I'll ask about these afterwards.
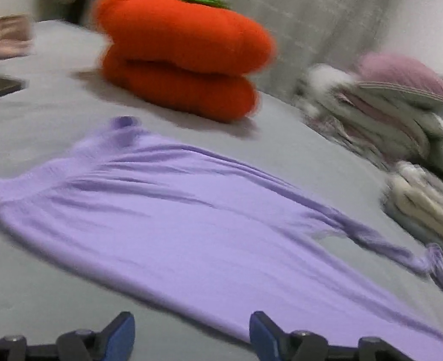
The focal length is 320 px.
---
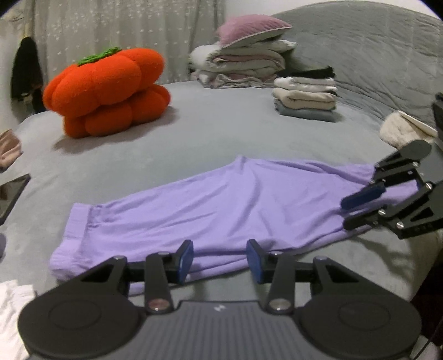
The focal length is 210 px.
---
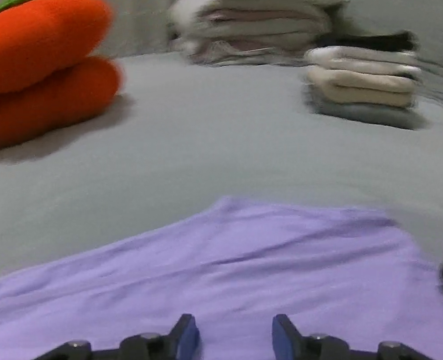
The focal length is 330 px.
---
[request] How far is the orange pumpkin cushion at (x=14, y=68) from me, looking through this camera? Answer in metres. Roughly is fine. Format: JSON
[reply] {"result_m": 0.36}
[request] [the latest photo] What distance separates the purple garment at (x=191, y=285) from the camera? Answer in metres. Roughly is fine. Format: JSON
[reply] {"result_m": 0.19}
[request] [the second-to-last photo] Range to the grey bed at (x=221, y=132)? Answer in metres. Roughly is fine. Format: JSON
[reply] {"result_m": 0.45}
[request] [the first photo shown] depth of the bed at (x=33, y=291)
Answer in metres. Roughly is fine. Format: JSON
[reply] {"result_m": 0.14}
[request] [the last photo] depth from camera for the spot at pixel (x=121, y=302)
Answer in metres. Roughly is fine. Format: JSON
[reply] {"result_m": 0.17}
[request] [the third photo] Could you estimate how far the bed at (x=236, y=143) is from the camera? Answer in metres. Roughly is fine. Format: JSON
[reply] {"result_m": 0.41}
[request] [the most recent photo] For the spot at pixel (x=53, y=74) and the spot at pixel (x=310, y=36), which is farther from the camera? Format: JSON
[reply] {"result": "spot at pixel (x=310, y=36)"}
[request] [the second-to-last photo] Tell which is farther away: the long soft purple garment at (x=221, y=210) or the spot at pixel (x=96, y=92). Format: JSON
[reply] {"result": "spot at pixel (x=96, y=92)"}
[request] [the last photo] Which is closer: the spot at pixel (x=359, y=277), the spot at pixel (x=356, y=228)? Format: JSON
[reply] {"result": "spot at pixel (x=359, y=277)"}
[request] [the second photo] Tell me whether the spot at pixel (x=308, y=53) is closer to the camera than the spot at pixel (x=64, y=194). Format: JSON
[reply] {"result": false}
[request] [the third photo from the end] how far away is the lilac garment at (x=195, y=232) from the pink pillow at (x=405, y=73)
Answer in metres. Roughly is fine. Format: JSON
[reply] {"result_m": 1.12}
